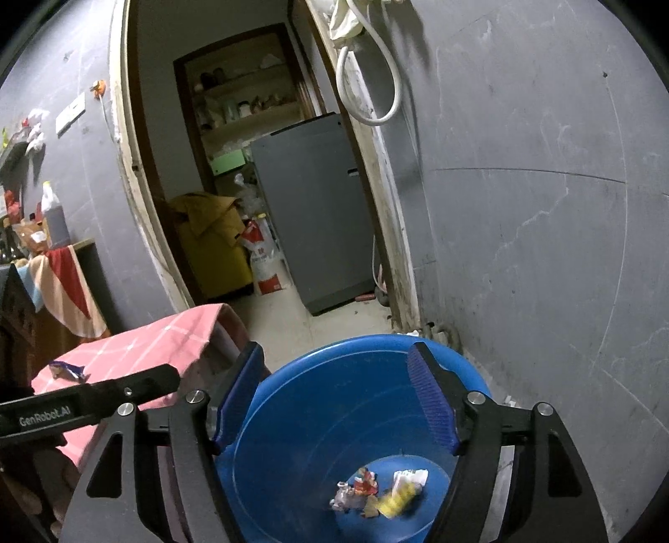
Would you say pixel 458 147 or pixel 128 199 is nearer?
pixel 458 147

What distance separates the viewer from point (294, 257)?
1.088m

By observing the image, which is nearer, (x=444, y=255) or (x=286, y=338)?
(x=444, y=255)

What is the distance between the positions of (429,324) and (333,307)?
1.672 feet

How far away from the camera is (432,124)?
0.518 metres

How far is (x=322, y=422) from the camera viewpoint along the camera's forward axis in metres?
0.321

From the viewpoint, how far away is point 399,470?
0.336 m

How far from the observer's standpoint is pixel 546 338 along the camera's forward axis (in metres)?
0.371

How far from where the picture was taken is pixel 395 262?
0.808 meters

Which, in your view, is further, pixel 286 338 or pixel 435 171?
pixel 286 338

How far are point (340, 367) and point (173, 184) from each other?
1.907 metres

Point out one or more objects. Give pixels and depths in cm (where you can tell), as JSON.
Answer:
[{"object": "sack", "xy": [263, 259], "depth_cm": 159.1}, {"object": "yellow box", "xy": [208, 247], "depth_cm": 152.1}, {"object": "white paper scrap", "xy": [411, 478], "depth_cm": 30.8}, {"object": "dark wrapper", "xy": [67, 369]}, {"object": "pink checked cloth", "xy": [138, 346]}, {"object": "blue bin", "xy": [368, 355], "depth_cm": 30.1}]

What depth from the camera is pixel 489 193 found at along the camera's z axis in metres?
0.436

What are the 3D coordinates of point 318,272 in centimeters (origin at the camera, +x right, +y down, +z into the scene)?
(-5.7, -2.4, 113.8)

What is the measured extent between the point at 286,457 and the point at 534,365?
1.752ft

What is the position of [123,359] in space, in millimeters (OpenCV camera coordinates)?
(-296, 116, 263)

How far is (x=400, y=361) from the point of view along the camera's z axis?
0.285 metres

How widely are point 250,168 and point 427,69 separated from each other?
129.7 cm
